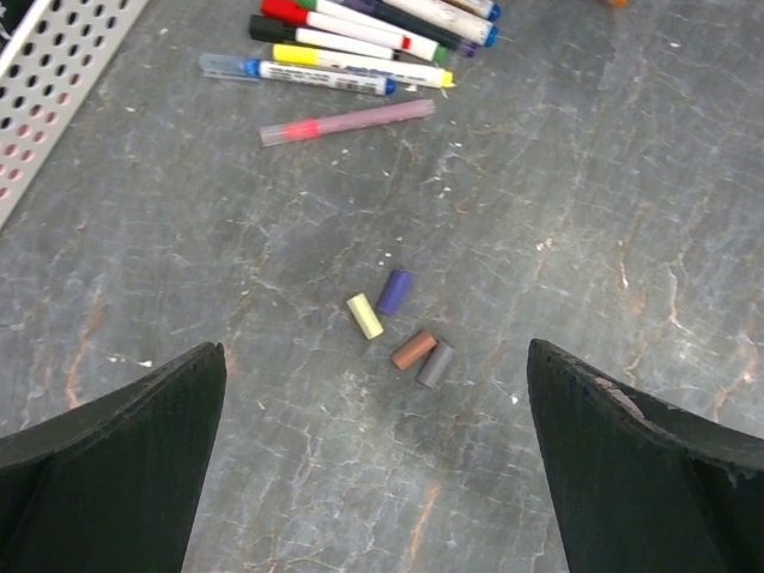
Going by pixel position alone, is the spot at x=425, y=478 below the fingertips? yes
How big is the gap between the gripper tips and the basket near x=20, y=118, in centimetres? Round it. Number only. 30
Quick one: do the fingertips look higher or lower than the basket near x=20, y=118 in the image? lower
